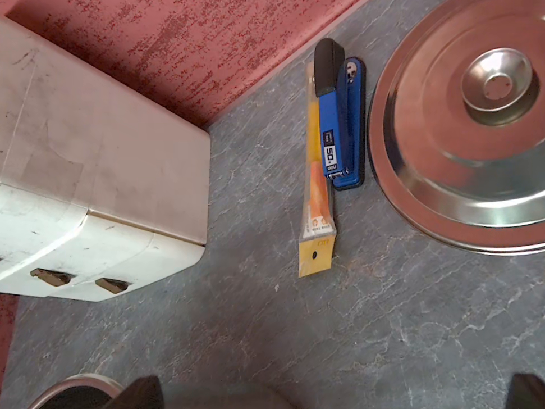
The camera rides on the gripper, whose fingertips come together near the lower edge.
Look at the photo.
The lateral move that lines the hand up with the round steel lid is 16.6 cm right.
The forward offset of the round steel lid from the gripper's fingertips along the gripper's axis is 23.9 cm.
